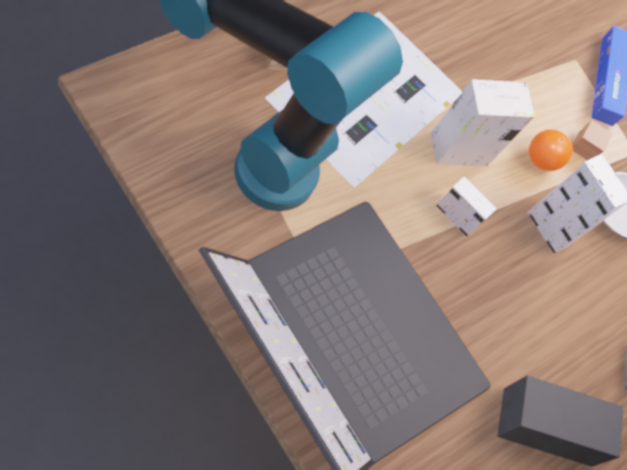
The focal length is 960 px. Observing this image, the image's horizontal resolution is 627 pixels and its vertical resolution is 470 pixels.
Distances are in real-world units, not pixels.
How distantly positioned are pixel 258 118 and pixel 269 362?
1.656ft

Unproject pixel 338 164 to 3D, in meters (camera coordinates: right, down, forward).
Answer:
(0.041, -0.114, 1.566)

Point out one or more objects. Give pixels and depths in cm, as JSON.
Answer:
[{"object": "laptop", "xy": [351, 336], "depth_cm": 143.7}, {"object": "box", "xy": [560, 421], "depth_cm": 140.5}]

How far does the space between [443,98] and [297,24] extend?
1.621 ft

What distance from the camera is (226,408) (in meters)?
2.259

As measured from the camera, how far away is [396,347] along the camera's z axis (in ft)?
4.759

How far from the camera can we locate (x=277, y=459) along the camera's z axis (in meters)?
2.245

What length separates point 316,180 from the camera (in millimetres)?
1503

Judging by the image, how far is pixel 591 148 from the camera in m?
1.684

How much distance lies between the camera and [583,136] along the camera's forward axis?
1674mm

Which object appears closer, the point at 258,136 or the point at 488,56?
the point at 258,136

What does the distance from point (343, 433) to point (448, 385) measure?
0.732ft

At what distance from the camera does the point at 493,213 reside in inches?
63.47

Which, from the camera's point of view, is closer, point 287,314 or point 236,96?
point 287,314

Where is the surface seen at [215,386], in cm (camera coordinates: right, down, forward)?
(-23.4, 36.0, 227.2)

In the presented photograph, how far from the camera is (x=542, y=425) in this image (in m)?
1.394

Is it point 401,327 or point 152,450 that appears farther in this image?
point 152,450

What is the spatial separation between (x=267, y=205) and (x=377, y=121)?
270mm
